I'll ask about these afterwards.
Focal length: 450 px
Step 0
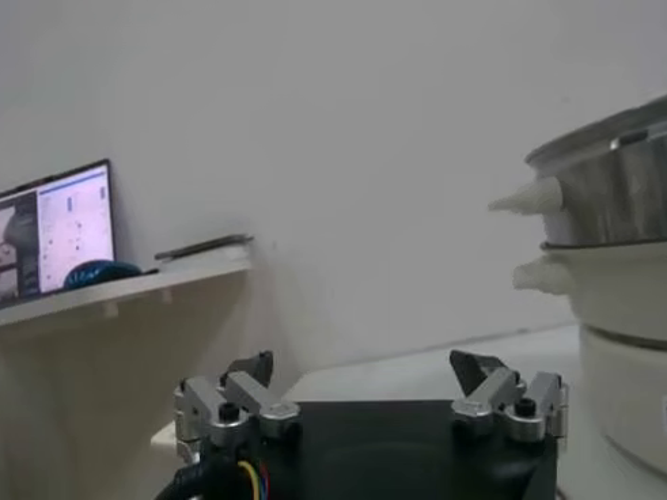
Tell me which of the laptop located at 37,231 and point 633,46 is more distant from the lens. The laptop located at 37,231
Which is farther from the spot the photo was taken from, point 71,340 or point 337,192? Point 71,340
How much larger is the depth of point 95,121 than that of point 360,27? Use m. 0.105 m
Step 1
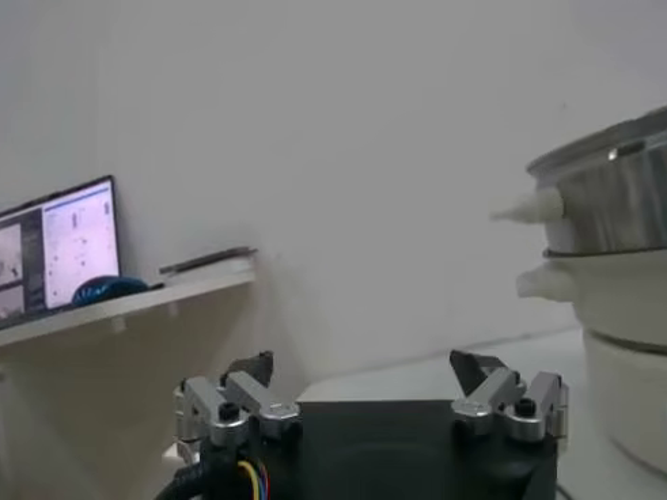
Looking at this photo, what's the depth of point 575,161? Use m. 0.272 m
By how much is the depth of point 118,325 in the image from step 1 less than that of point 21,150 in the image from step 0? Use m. 0.331 m
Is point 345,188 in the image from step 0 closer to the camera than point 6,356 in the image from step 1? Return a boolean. False
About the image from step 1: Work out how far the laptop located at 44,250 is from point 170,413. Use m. 0.374 m
